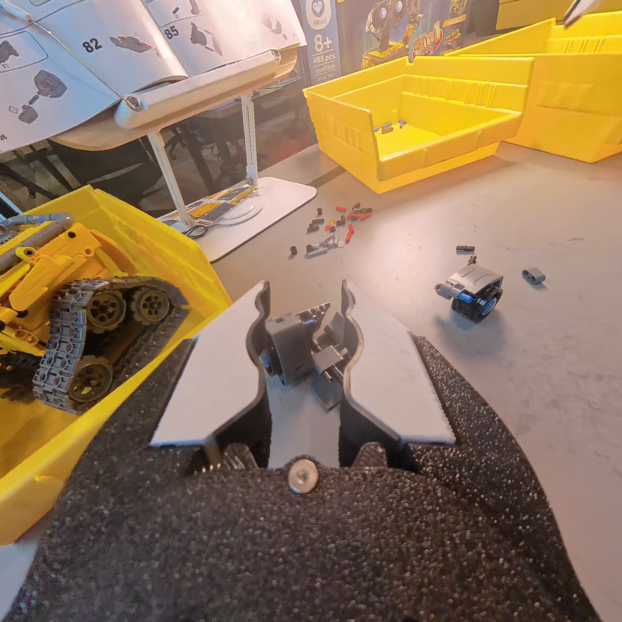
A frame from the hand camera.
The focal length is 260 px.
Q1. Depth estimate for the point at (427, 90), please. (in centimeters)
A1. Approximately 46.7 centimeters

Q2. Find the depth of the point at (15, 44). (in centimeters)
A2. Approximately 19.6 centimeters

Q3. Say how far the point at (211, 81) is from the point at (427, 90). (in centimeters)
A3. Approximately 40.2 centimeters

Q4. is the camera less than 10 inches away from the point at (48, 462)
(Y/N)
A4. Y

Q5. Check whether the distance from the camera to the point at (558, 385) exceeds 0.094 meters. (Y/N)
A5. Y

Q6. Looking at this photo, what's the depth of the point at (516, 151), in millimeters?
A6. Approximately 377 millimeters

